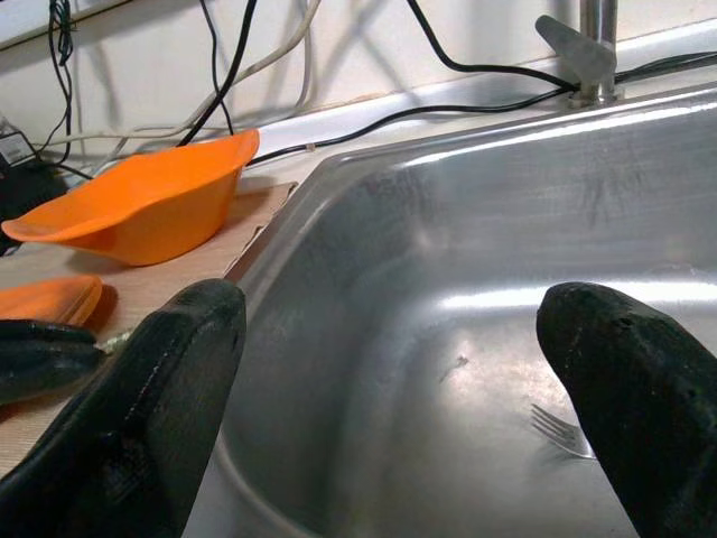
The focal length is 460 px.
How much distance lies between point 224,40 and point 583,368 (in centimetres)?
53.9

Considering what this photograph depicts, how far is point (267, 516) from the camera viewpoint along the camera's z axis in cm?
14.6

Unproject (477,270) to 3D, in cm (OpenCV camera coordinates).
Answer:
(12.4, 0.6, 46.7)

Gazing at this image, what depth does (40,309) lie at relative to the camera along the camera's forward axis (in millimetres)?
321

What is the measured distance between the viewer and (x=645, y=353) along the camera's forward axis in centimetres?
6.9

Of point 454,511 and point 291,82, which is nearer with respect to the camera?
point 454,511

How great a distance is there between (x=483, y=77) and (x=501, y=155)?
0.383 ft

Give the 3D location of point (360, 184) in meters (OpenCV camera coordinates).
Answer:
(0.001, -0.073, 0.410)

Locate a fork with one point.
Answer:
(559, 432)

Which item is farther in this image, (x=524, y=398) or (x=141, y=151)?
(x=141, y=151)

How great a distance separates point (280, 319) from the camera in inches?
11.41

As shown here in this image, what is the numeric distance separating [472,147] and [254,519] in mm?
356

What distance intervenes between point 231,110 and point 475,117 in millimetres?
294

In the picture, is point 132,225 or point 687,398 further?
point 132,225

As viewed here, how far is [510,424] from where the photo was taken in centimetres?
35.8

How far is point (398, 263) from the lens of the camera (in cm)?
44.9

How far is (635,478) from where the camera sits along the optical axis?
7.1 centimetres

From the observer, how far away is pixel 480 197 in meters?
0.430
